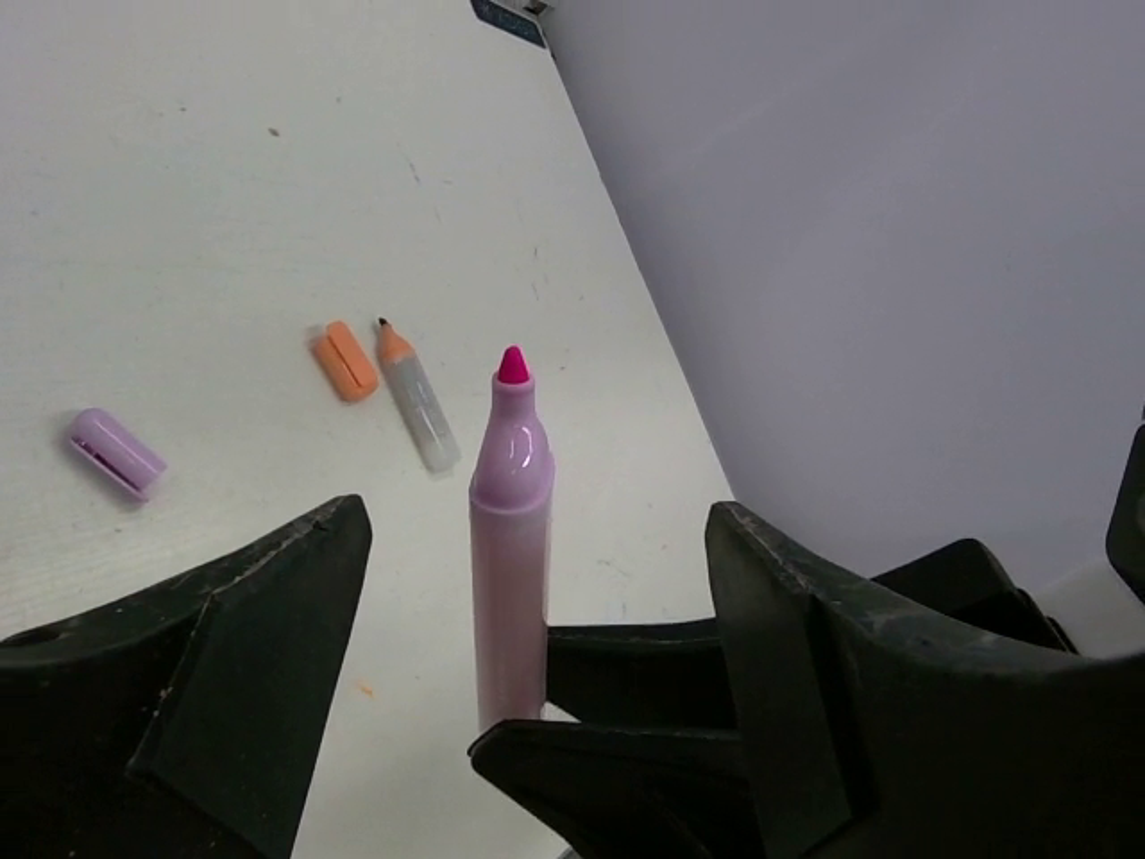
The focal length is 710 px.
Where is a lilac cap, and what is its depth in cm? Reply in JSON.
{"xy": [97, 433], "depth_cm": 29.4}
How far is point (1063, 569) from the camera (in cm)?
61.4
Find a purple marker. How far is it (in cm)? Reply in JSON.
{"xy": [510, 491], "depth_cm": 11.9}
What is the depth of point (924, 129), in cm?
61.8
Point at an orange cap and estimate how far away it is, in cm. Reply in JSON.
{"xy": [340, 353], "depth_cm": 40.3}
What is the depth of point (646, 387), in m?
0.67
